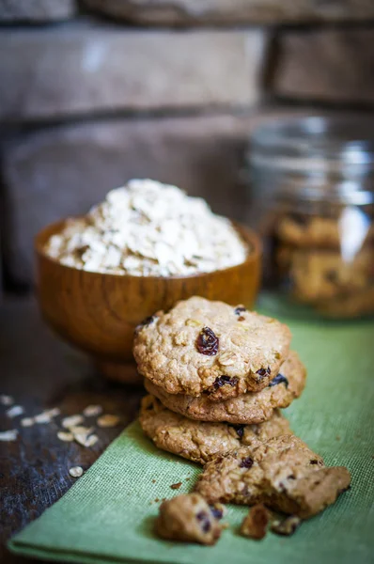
Identify the one closer to the camera: the wooden bowl at pixel (127, 300) or the broken cookie piece at pixel (274, 478).

broken cookie piece

Estimate the camera's range to the spot at (90, 385). (in inches)

21.7

In the actual world, the wooden bowl at pixel (127, 300) is how far from the broken cookie piece at pixel (274, 478) in inches?

5.0

Which of the two, the spot at (144, 240) or the cookie crumb at pixel (188, 520), is further from the camera?

spot at (144, 240)

From where the camera sits, does the spot at (348, 282) lie nearer than the spot at (158, 447)? (Y/N)

N.

